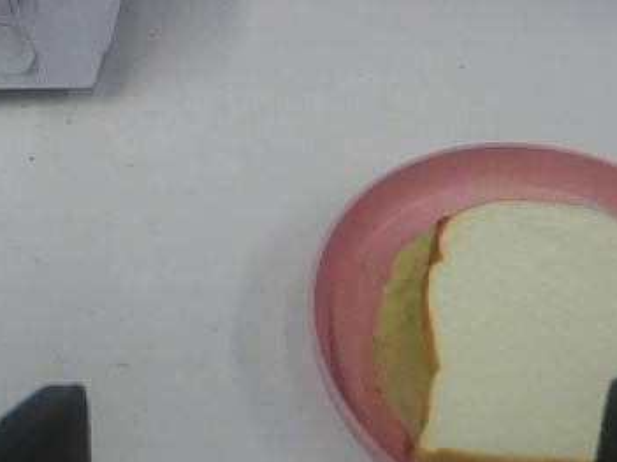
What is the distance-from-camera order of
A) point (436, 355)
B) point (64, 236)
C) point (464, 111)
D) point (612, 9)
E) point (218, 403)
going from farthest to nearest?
point (612, 9), point (464, 111), point (64, 236), point (218, 403), point (436, 355)

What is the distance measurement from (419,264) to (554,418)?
0.102m

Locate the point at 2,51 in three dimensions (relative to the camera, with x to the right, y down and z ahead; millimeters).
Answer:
(-170, -100, 498)

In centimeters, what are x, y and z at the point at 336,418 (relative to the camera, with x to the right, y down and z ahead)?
(1.3, 8.4, 39.2)

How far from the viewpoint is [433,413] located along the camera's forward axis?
0.339 meters

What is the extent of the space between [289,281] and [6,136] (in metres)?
0.199

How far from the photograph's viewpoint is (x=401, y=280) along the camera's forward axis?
1.360ft

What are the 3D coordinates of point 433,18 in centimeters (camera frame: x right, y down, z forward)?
(8.4, -14.3, 58.6)

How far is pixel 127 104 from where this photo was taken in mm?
534

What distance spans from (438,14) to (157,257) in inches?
10.47

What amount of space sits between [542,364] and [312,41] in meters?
0.297

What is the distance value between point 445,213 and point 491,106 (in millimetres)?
107

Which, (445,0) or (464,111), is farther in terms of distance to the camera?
(445,0)

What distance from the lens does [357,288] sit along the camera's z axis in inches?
16.71

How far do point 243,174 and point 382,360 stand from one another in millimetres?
150

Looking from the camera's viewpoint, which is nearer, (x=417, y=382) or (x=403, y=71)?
(x=417, y=382)

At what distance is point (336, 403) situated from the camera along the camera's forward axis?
366 millimetres

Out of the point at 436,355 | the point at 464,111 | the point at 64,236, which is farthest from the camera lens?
the point at 464,111

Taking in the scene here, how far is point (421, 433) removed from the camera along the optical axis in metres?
0.336

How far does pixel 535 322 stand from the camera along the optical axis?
0.363 metres

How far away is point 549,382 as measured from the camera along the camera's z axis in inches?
13.64

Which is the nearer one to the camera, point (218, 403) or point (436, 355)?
point (436, 355)

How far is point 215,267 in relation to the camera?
450 millimetres
